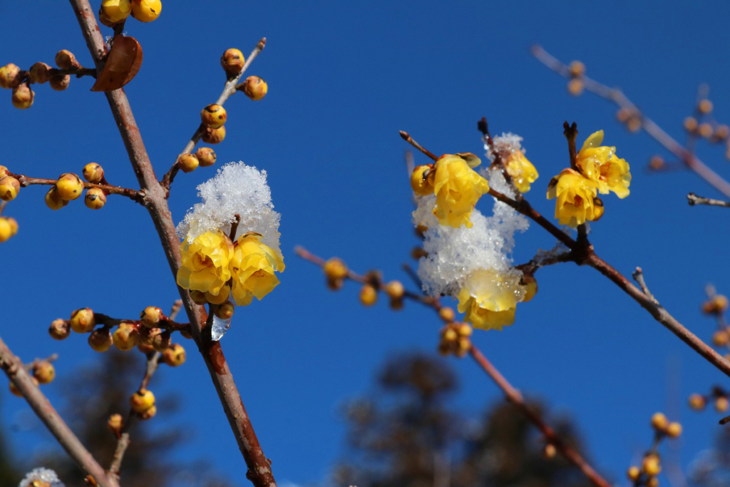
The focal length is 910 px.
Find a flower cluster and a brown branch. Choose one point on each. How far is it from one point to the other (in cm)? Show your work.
Flower cluster: at (588, 182), depth ≈ 24.9 cm
Brown branch: at (219, 101), depth ≈ 26.8 cm
Gap in the image plane ≈ 10.7 cm
Depth gap = 26.8 − 24.9 = 1.9 cm
Total distance = √(gap in the image plane² + depth gap²) = √(10.7² + 1.9²) = 10.9 cm
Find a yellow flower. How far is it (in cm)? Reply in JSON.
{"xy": [457, 188], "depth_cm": 24.1}
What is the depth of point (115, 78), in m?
0.243
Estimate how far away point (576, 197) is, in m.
0.250
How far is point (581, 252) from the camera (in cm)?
24.6
